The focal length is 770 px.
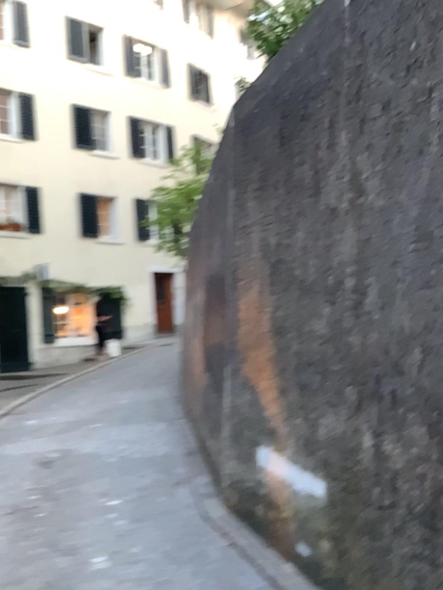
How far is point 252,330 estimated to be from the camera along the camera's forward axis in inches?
182

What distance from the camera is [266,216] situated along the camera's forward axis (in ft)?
14.6

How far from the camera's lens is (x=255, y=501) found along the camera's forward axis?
4464 millimetres

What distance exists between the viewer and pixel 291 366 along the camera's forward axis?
406 cm

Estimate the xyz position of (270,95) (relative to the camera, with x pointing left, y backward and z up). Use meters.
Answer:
(-0.29, -4.60, 1.20)

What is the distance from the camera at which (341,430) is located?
3.44 m

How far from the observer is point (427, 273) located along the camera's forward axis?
285 cm

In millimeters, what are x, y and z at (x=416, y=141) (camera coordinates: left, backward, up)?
(-744, -2957, 587)

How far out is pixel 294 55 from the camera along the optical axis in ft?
13.9

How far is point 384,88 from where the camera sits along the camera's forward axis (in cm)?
322

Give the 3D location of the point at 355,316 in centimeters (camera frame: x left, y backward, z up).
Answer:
(-58, -337, -9)

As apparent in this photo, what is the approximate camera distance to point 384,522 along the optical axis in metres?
3.02
